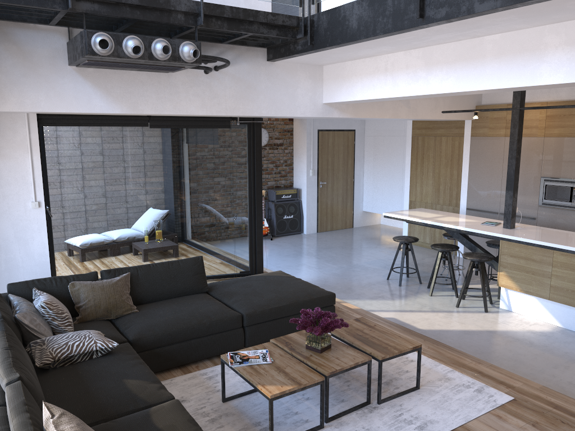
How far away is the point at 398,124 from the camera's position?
9912 millimetres

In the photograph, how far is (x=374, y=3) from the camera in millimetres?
4184

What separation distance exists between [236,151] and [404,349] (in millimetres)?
3631

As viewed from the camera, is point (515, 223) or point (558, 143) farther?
point (558, 143)

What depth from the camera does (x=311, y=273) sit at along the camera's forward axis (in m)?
7.40

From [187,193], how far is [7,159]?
207cm

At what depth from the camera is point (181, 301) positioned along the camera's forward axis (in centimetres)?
448

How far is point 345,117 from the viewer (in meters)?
6.41

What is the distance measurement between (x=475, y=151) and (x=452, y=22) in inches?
181

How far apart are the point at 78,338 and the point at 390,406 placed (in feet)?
7.09

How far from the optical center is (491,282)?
6.96m

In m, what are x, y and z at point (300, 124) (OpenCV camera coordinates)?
(0.26, -1.99, 10.06)

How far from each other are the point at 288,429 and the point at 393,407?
760 mm

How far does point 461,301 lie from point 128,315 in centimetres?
402

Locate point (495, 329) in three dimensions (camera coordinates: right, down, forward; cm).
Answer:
(221, 113, 529)

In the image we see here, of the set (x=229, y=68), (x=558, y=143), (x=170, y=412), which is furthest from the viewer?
(x=558, y=143)

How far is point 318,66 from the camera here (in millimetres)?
6055

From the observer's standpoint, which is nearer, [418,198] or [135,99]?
[135,99]

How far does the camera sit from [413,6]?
3.84 m

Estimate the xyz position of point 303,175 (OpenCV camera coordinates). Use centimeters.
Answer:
(33, -97, 1014)

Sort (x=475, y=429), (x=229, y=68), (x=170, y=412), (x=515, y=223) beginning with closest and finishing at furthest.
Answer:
(x=170, y=412) → (x=475, y=429) → (x=229, y=68) → (x=515, y=223)

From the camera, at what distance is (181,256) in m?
6.32

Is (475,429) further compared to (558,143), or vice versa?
(558,143)
